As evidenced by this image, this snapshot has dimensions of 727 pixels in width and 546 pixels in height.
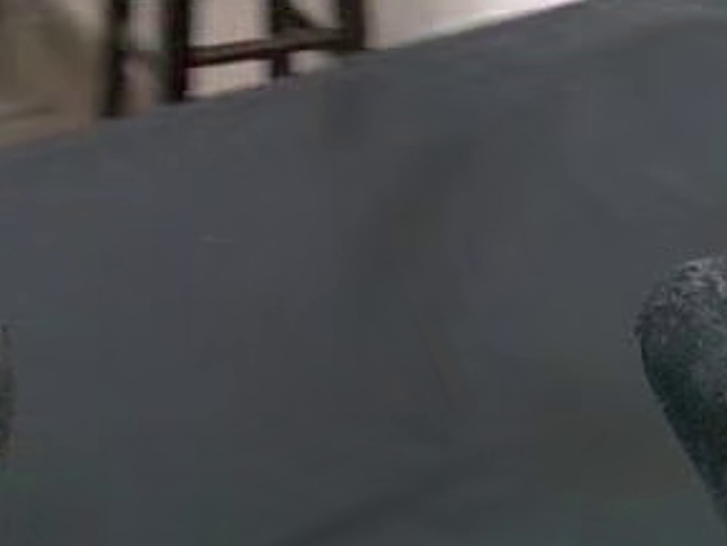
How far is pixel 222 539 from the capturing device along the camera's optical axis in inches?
9.00

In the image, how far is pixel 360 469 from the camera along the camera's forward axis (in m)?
0.246

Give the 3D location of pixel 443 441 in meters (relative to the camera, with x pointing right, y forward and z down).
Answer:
(0.019, 0.254, 0.041)

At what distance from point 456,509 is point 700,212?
0.473 feet

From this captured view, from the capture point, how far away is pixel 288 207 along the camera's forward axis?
33.1 cm

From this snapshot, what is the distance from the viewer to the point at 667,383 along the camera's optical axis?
0.338 feet

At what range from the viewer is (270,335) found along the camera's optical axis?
0.282m

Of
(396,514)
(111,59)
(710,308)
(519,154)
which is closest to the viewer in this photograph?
(710,308)

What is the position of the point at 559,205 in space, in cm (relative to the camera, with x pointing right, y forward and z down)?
(6.2, 33.4, -2.2)

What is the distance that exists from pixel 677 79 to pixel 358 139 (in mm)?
129

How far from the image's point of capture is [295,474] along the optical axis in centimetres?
24.4

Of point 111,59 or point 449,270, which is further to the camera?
point 111,59

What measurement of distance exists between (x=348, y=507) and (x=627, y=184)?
160 millimetres

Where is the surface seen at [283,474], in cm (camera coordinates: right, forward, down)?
(-1.9, 24.4, 4.8)

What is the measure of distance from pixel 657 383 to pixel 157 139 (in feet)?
0.916

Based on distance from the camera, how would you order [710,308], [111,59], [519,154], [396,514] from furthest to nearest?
[111,59] > [519,154] > [396,514] > [710,308]

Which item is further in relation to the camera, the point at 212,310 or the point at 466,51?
the point at 466,51

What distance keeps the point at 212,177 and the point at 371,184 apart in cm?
5.4

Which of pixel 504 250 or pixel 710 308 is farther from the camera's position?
pixel 504 250

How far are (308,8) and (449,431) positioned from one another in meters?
0.897

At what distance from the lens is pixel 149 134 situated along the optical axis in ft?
1.183

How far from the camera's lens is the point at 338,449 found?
250 millimetres

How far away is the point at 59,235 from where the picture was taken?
0.314 metres
